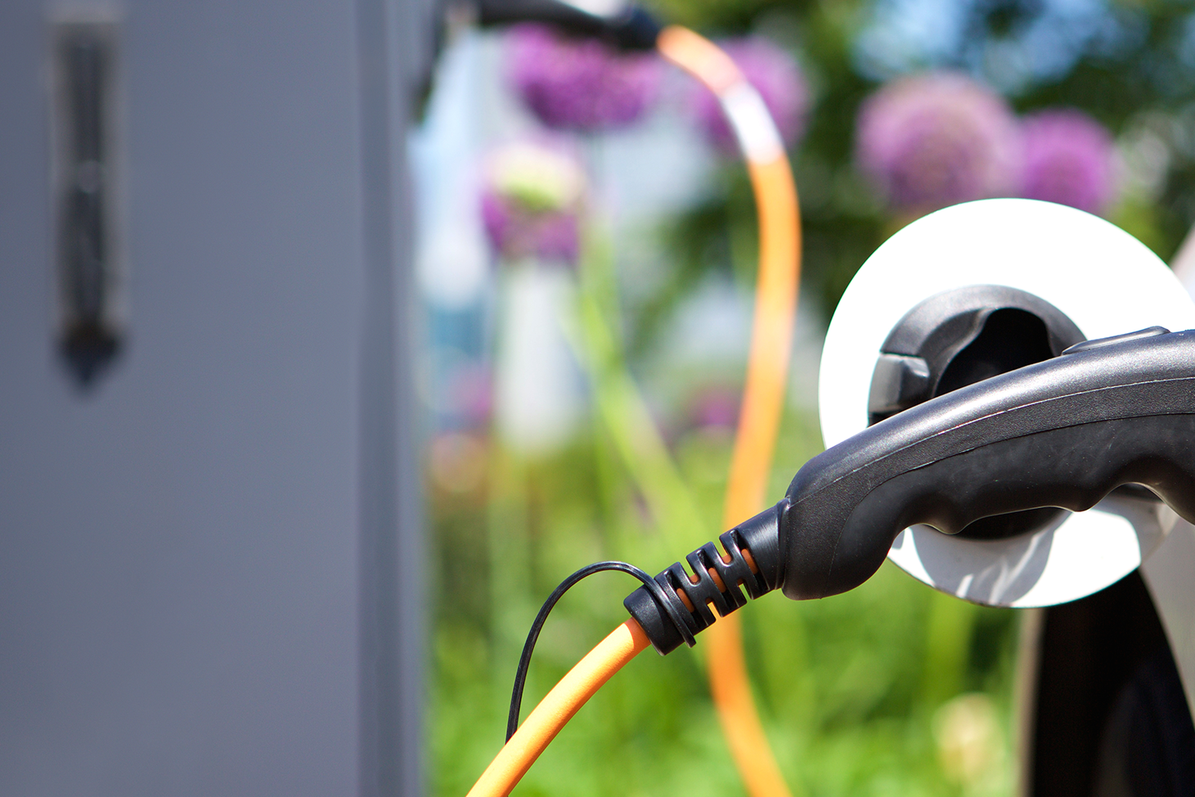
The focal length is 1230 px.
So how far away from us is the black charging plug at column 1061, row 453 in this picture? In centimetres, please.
About 34.7 centimeters.
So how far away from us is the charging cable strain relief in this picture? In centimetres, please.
About 37.0 centimeters.
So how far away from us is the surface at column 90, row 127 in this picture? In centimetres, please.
About 45.0 centimeters.
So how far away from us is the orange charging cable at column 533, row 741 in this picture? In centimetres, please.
About 37.3 centimeters.
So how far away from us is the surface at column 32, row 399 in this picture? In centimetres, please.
About 44.7 centimeters.
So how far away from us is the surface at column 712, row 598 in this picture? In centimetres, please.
About 36.8 centimeters.
